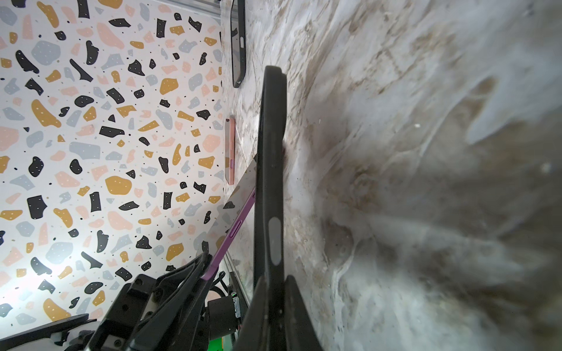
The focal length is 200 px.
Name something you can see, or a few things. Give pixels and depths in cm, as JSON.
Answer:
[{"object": "black phone case", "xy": [271, 170], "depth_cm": 9.4}]

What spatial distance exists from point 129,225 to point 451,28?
2.503ft

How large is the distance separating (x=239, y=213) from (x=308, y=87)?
131mm

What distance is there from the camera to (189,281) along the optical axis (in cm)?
17.6

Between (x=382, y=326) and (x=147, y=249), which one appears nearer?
(x=382, y=326)

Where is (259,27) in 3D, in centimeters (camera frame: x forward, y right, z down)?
(28.5, -2.5, -19.7)

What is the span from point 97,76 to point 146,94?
0.123 metres

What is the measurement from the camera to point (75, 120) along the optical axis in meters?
0.550

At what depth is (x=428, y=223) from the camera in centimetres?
8.6

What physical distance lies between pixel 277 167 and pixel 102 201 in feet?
2.315

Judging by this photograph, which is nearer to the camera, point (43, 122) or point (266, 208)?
point (266, 208)

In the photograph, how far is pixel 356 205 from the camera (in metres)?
0.124

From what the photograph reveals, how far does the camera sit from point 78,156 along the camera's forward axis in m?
0.554

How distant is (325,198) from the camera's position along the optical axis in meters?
0.153

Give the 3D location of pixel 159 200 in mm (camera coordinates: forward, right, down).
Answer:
(628, -373, 81)

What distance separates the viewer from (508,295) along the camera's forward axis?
65mm

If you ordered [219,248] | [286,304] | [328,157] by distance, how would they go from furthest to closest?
[219,248], [328,157], [286,304]

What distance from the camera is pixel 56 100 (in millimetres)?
534
